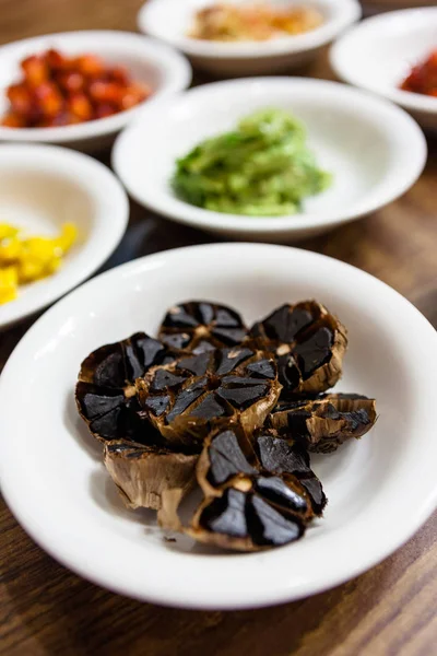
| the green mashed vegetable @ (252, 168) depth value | 0.397 m |
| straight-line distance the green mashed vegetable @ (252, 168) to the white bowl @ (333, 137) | 0.073 m |
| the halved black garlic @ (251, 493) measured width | 0.045 m |
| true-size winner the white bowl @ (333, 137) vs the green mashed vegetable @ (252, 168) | the white bowl |
